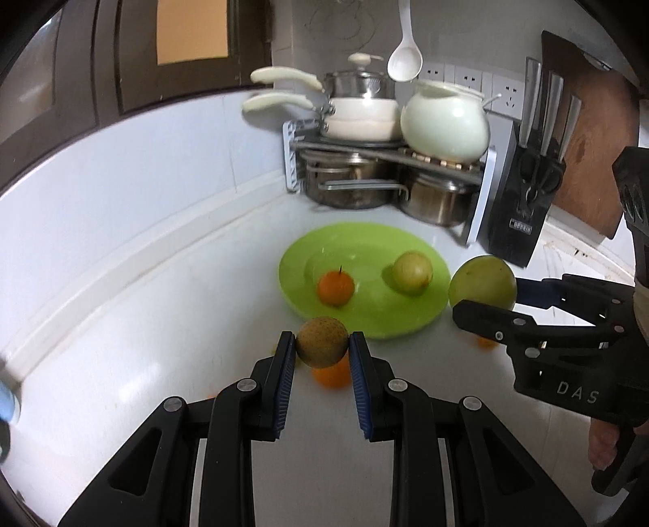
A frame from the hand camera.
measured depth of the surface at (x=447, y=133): 284mm
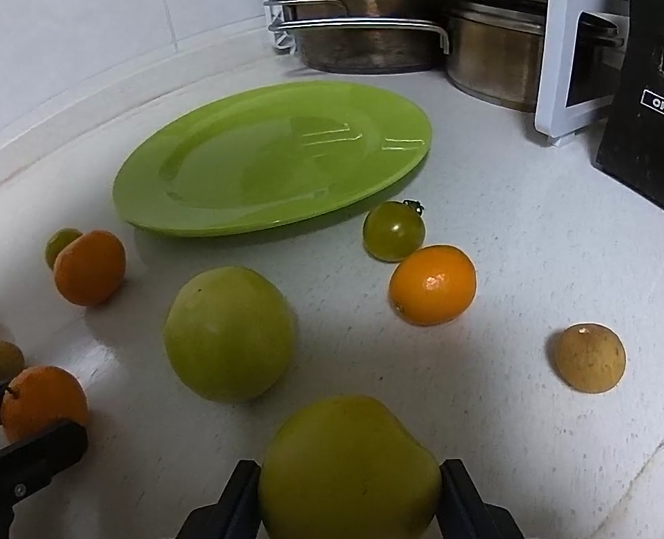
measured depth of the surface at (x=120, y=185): 266mm
